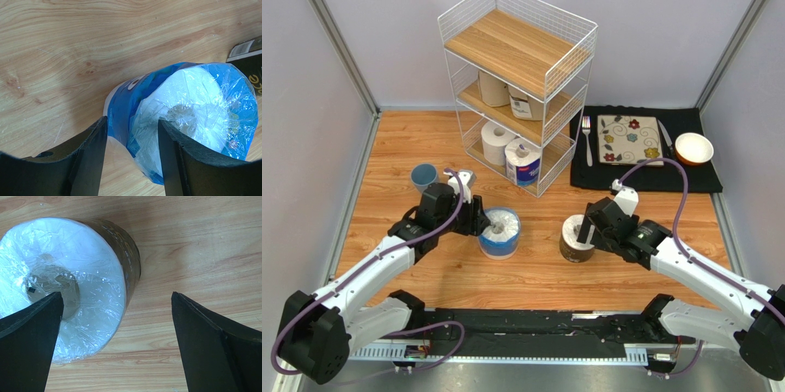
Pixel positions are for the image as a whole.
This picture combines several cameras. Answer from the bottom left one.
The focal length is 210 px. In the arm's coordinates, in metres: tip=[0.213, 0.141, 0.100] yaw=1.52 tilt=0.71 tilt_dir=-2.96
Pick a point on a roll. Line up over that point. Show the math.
Roll: pixel (63, 279)
Spot straight below the gripper: (116, 297)
Offset right in the picture ≈ -0.031 m
Offset up in the picture ≈ 0.016 m
Picture right, in the arm's axes = (cos(yaw), sin(yaw)) = (cos(1.52), sin(1.52)) = (0.051, 0.999)
Picture up, in the arm's axes = (-sin(yaw), cos(yaw)) = (-0.999, 0.051)
Move = offset right × picture right + offset up × picture up = -0.031 × (0.051, 0.999) + 0.016 × (-0.999, 0.051) = (-0.018, -0.030) m
New position = tip + move = (0.213, 0.141) + (-0.018, -0.030) = (0.195, 0.111) m
Length of the move = √((-0.018)² + (-0.030)²) = 0.035 m
Lined up already (within 0.02 m)? 0.035 ≥ 0.02, so no
